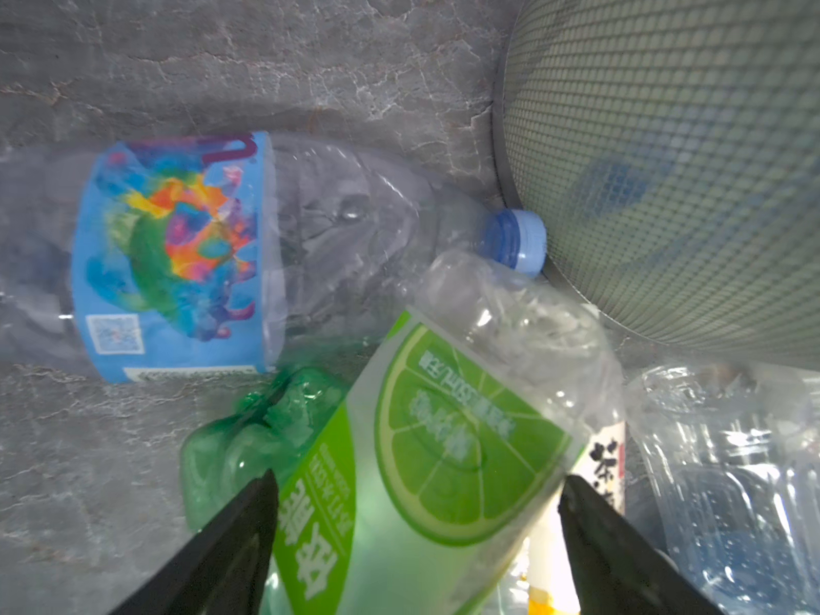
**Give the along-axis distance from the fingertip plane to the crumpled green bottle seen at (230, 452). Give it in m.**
0.023 metres

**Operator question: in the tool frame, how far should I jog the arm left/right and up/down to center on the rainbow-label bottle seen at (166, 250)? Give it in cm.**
left 7.0 centimetres / up 5.5 centimetres

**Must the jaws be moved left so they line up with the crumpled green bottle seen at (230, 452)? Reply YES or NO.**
YES

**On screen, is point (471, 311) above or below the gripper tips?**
above

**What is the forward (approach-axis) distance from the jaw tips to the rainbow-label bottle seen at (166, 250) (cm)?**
3.6 centimetres

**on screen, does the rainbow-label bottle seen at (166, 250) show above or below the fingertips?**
above

